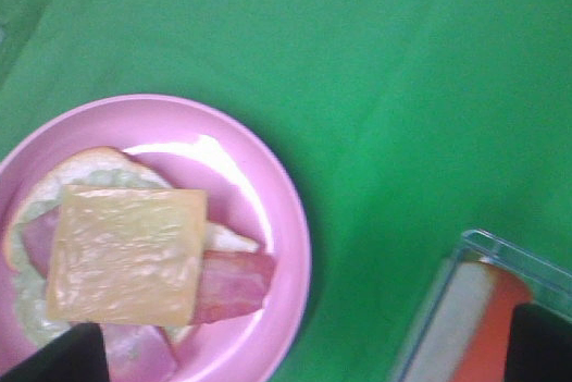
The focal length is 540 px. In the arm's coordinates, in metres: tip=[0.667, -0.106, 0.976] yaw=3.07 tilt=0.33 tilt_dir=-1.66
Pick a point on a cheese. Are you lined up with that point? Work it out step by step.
Cheese: pixel (127, 251)
Where the gripper would land: (287, 249)
Error right in the picture ≈ -0.097 m
Error up in the picture ≈ 0.000 m
Picture right, in the arm's axes = (cos(yaw), sin(yaw)) = (cos(3.07), sin(3.07)) = (-0.997, 0.072)
Picture up, in the arm's axes = (-sin(yaw), cos(yaw)) = (-0.072, -0.997)
Move = error right × picture right + error up × picture up = -0.097 × (-0.997, 0.072) + 0.000 × (-0.072, -0.997) = (0.097, -0.007) m
New position = tip + move = (0.667, -0.106) + (0.097, -0.007) = (0.764, -0.113) m
Length of the move = √(0.097² + (-0.007)²) = 0.097 m
Lined up (within 0.02 m)? 0.097 ≥ 0.02, so no
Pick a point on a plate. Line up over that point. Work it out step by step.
Plate: pixel (202, 149)
Where the gripper would land: (287, 249)
Error right in the picture ≈ -0.056 m
Error up in the picture ≈ 0.064 m
Picture right, in the arm's axes = (cos(yaw), sin(yaw)) = (cos(3.07), sin(3.07)) = (-0.997, 0.072)
Picture up, in the arm's axes = (-sin(yaw), cos(yaw)) = (-0.072, -0.997)
Move = error right × picture right + error up × picture up = -0.056 × (-0.997, 0.072) + 0.064 × (-0.072, -0.997) = (0.051, -0.068) m
New position = tip + move = (0.667, -0.106) + (0.051, -0.068) = (0.718, -0.174) m
Length of the move = √(0.051² + (-0.068)²) = 0.085 m
Lined up before the move (within 0.02 m)? 0.085 ≥ 0.02, so no
